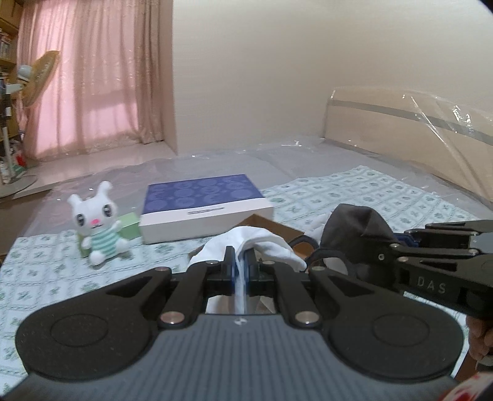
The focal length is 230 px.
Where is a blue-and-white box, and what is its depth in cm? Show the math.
Location: (202, 206)
Edge pixels: (141, 215), (265, 198)
Span in pixels = sqrt((265 - 141)**2 + (215 - 198)**2) = 125 px
Physical span ~ 35.0 cm
Distance from the camera = focal length * physical span / span in pixels = 230 * 35.0 / 125 = 64.4 cm
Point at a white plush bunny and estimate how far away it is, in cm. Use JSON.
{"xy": [95, 215], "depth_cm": 45.9}
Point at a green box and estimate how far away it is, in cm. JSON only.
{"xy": [129, 231], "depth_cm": 56.5}
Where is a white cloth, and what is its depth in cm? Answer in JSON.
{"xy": [273, 248], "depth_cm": 14.4}
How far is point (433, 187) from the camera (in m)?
0.860
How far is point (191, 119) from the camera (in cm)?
132.4
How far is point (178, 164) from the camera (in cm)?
112.9
